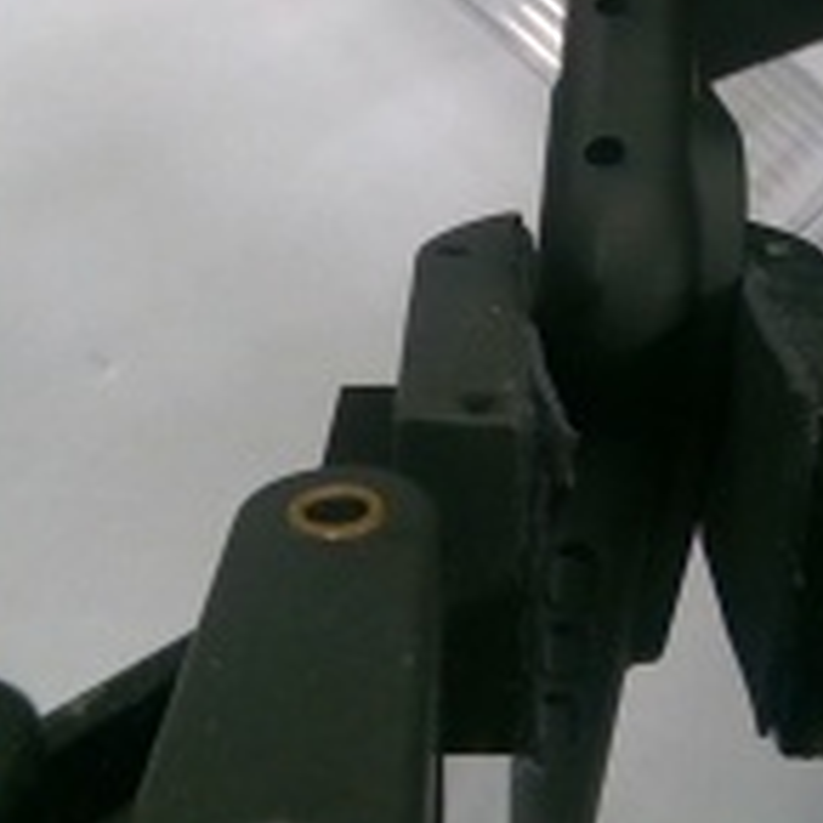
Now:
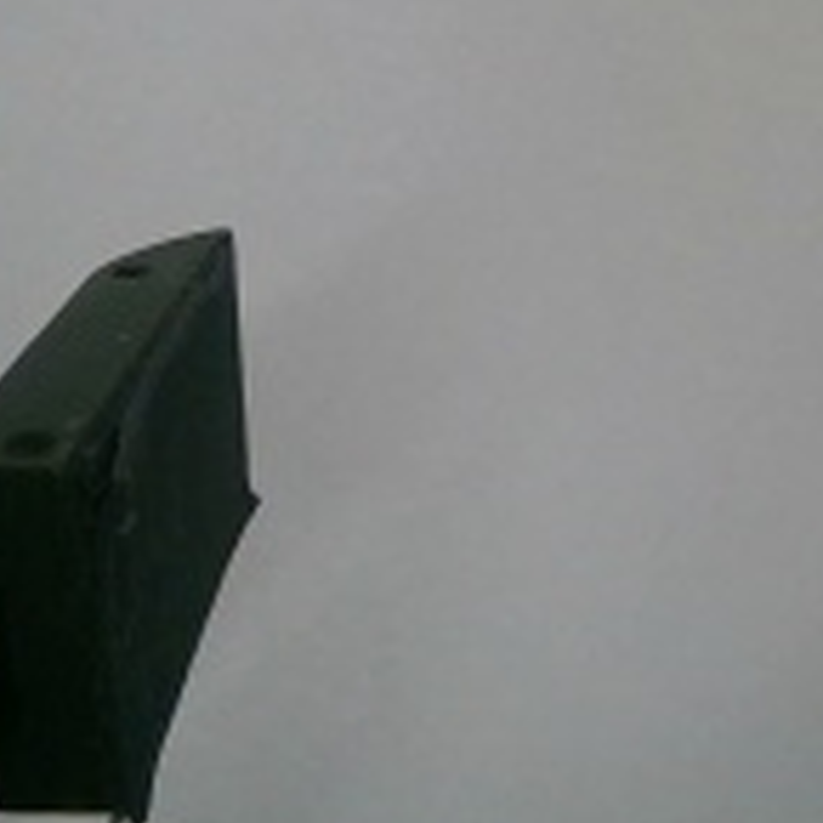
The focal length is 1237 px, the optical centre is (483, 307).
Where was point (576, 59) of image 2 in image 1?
hidden
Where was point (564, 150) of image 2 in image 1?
hidden
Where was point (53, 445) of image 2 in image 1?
on the gripper
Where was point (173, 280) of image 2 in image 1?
on the gripper
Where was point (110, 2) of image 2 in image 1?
out of view
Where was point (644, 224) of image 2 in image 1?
out of view
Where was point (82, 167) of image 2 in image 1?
out of view
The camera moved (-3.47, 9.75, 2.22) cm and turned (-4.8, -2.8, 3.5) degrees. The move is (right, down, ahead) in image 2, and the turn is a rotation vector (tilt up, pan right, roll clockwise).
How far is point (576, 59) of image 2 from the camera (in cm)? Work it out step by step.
Same point in image 1: hidden, so can't triangulate
Depth ≈ 23.6 cm
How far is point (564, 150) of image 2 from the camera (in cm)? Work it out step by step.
Same point in image 1: hidden, so can't triangulate
Depth ≈ 22.4 cm
